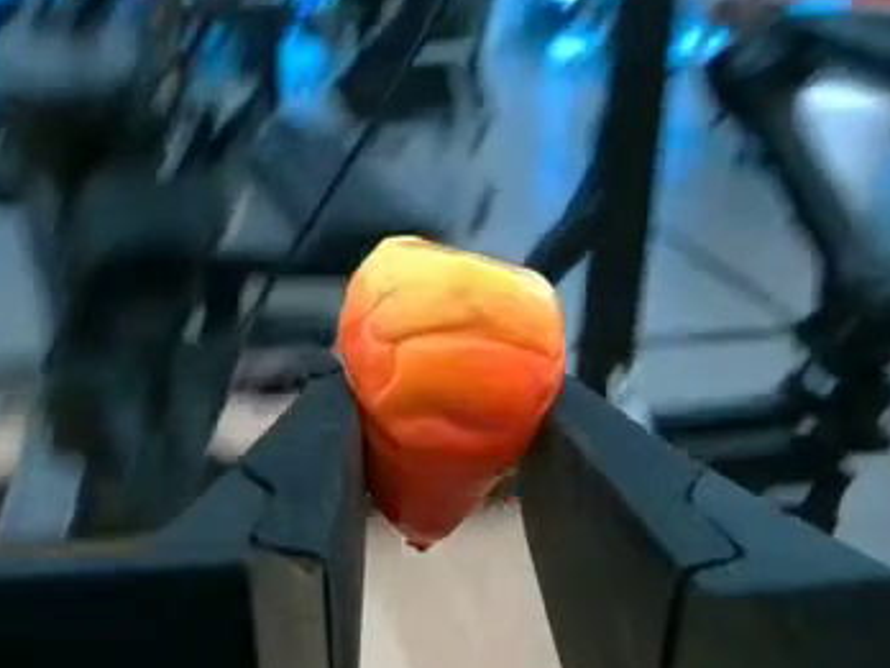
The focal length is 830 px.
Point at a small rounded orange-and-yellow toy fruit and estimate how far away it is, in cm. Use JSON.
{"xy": [446, 367], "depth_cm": 8.8}
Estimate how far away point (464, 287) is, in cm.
9.1
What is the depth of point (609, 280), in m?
0.588
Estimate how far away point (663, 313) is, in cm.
286.5
